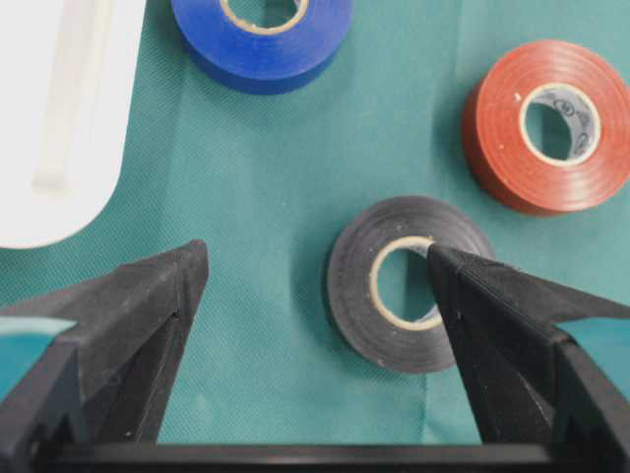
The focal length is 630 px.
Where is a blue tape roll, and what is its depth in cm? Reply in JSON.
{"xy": [254, 63], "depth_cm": 25.0}
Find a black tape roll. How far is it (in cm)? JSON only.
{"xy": [409, 222], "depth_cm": 24.9}
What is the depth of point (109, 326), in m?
0.099
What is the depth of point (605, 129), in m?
0.266
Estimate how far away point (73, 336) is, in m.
0.093
